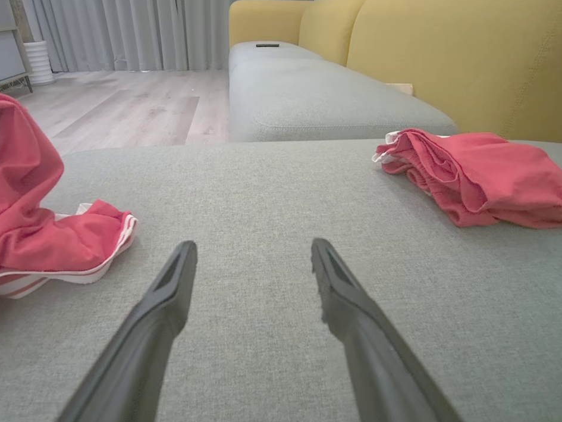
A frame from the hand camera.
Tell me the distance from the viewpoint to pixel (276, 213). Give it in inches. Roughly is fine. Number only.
12
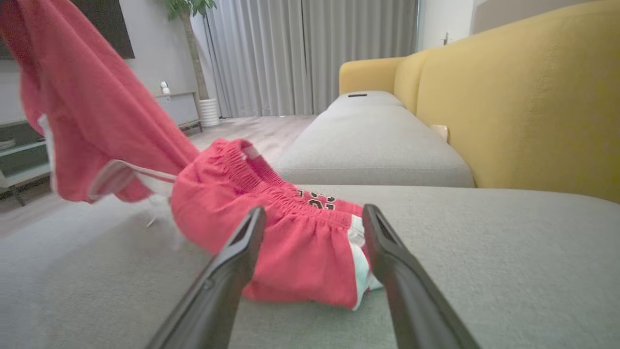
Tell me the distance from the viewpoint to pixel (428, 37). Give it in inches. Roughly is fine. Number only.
97
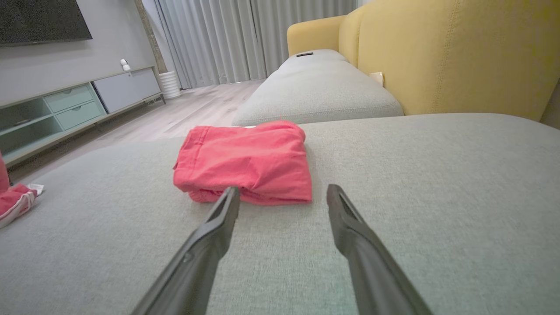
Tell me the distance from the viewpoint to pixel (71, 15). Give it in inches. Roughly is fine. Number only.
79
